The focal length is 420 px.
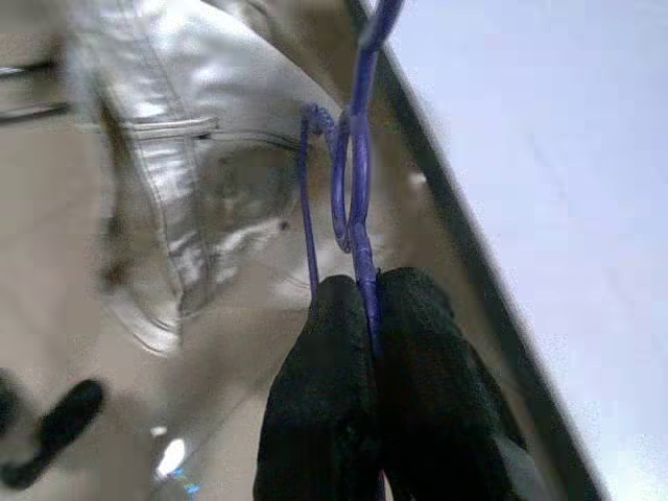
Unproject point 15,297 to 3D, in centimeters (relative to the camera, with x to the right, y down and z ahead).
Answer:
(-62.3, 9.7, 82.0)

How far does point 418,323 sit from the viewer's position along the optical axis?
0.07 meters

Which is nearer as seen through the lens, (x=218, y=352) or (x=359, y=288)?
(x=359, y=288)

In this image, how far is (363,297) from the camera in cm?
8.2

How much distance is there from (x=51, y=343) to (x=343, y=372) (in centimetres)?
92.2

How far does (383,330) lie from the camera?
0.07 m

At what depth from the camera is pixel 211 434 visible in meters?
0.76

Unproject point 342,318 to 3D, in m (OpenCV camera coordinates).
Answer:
(0.002, 0.012, 0.073)

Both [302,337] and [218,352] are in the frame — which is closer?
[302,337]

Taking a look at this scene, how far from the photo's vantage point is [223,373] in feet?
2.67

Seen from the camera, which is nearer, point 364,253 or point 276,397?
point 276,397

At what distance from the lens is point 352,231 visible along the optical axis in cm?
10.2

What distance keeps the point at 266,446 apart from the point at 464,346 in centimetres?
3.5

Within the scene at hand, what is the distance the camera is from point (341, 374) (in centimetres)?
6.3

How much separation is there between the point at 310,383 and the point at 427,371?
18 mm

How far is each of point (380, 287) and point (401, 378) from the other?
0.074 feet

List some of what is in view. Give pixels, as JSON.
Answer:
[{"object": "purple wire hanger", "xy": [355, 177]}]

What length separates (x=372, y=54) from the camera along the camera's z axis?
8.2cm
